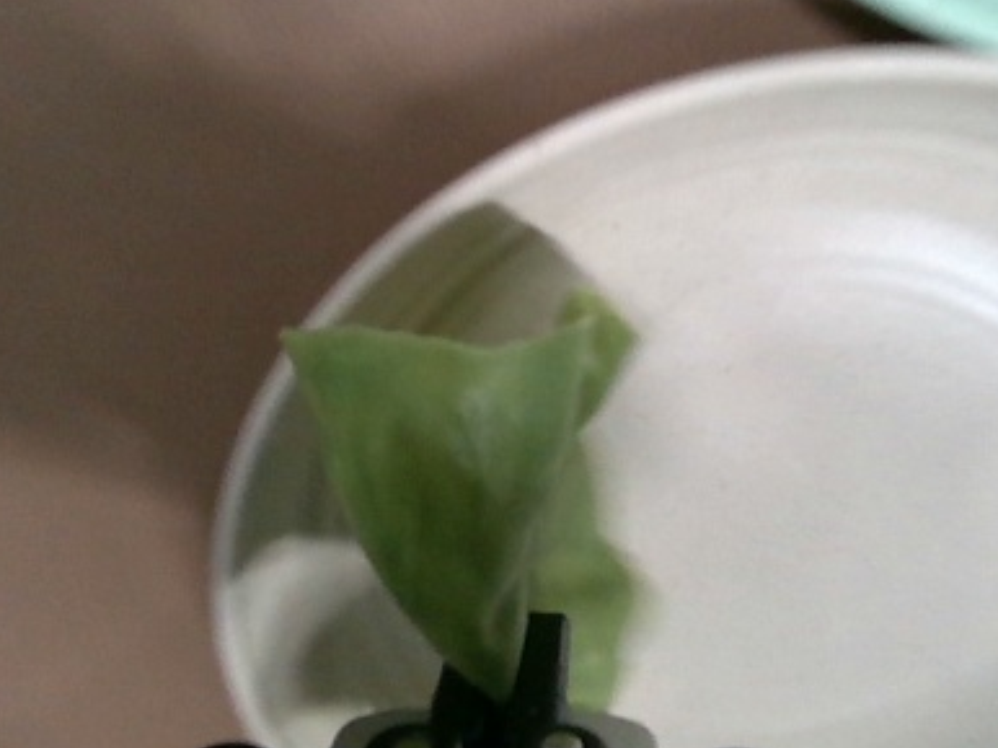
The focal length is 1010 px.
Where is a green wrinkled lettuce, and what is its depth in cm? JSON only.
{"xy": [448, 441], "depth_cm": 12.6}
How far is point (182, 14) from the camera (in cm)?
14.4
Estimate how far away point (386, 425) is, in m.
0.13
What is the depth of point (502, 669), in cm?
13.4
